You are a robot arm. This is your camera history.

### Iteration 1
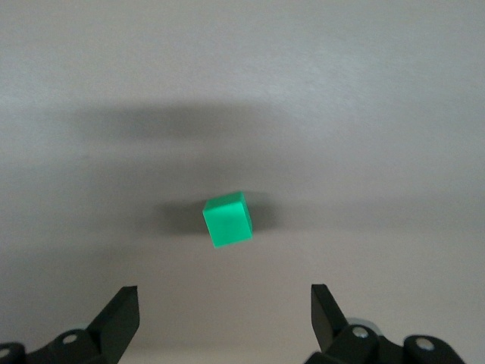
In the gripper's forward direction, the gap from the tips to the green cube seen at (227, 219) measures 9.1 cm.
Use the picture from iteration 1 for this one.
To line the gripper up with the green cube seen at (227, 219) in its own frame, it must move 1.8 cm up.

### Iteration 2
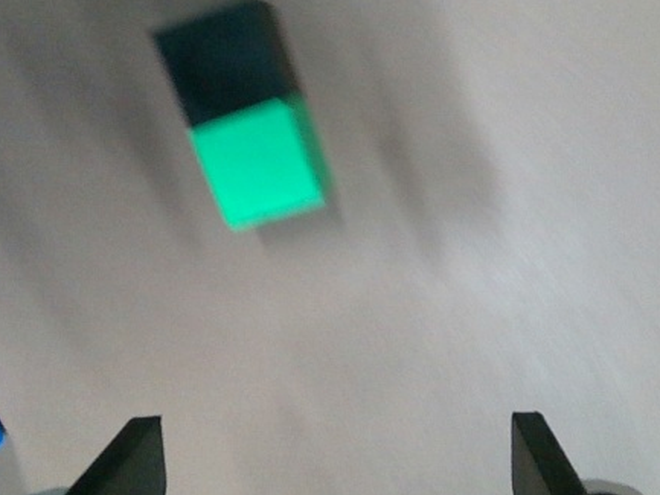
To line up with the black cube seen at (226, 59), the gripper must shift left.
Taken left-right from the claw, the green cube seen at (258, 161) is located 2.8 cm to the left.
